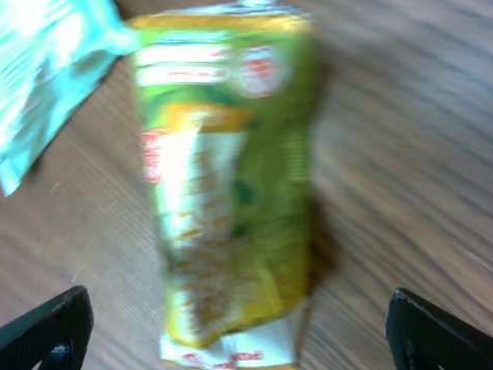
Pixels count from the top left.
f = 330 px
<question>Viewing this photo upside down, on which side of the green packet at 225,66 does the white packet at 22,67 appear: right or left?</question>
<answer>right</answer>
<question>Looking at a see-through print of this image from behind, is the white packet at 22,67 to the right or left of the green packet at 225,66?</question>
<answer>right</answer>
